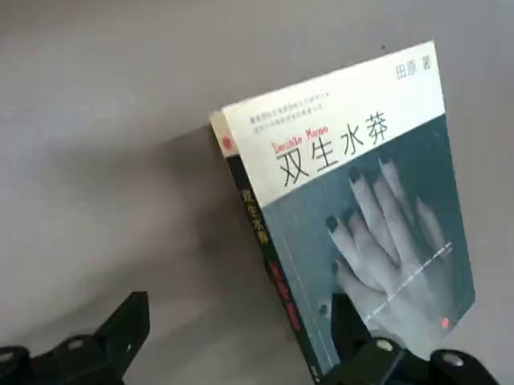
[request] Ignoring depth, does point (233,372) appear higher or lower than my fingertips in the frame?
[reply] lower
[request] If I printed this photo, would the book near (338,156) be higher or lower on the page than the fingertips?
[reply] higher
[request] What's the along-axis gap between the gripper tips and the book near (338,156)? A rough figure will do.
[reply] 30 mm
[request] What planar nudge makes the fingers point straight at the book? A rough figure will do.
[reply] 53 mm right, 71 mm up
